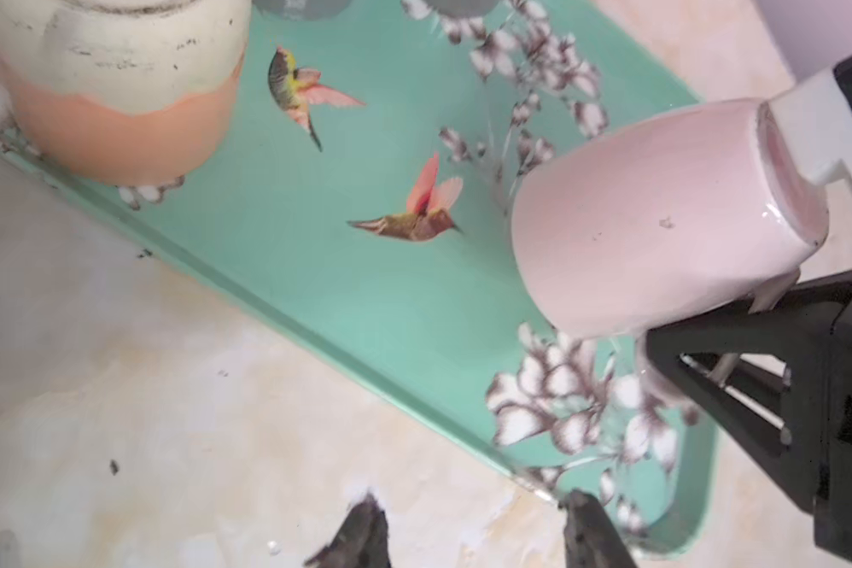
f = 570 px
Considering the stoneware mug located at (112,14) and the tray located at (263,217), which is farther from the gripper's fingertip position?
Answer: The tray
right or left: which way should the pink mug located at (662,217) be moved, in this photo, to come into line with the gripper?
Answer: Left
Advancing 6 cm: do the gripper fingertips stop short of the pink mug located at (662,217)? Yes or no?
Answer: Yes
